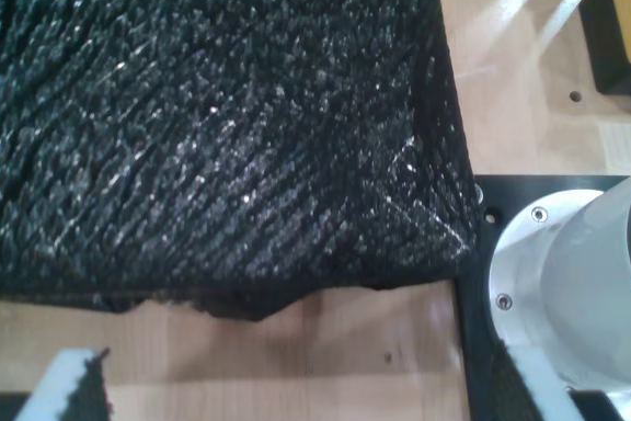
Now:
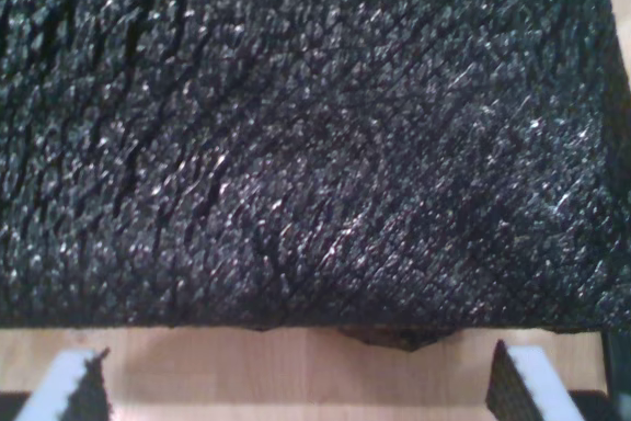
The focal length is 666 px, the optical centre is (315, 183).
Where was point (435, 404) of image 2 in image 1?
[294, 376]
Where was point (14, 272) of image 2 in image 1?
out of view
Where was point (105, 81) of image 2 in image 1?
out of view
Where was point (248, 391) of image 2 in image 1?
[106, 373]
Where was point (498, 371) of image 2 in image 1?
on the gripper
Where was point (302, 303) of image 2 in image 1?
[112, 269]
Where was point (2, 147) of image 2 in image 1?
out of view
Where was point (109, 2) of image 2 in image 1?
out of view
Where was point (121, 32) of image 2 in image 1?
out of view
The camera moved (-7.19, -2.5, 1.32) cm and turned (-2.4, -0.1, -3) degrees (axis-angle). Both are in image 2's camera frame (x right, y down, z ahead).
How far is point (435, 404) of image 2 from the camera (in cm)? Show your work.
Match in image 1: (294, 376)
Lens distortion: small
Corrected for the turn = (294, 376) rotated by (2.4, 0.1, 3) degrees = (286, 345)
Disparity in x = 286 - 435 = -149 px
Pixels from centre = 286 - 315 = -29 px
Depth = (focal length * move right - pixels from centre * move ahead) / disparity = (666 * (-7.19) - (-29) * 1.32) / (-149) = (-4788.54 - (-38.28)) / (-149) = -4750.26 / (-149) = 31.9 cm
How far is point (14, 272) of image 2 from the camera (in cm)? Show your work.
Match in image 1: out of view, so can't triangulate
Depth ≈ 22.7 cm
